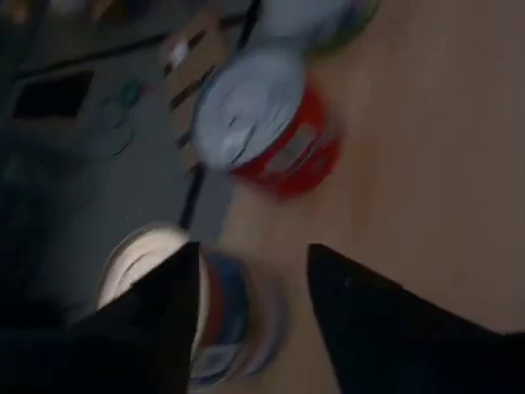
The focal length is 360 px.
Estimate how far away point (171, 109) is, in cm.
199.4
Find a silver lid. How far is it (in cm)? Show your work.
Location: (251, 97)
Edge pixels: (199, 153), (299, 54)
Apparent span = sqrt((299 - 199)^2 + (153 - 54)^2) = 141 px
Real span: about 8.4 cm
Depth = focal length * real span / apparent span = 360 * 8.4 / 141 = 21.4 cm
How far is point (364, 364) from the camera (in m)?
0.072
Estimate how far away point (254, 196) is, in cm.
27.3
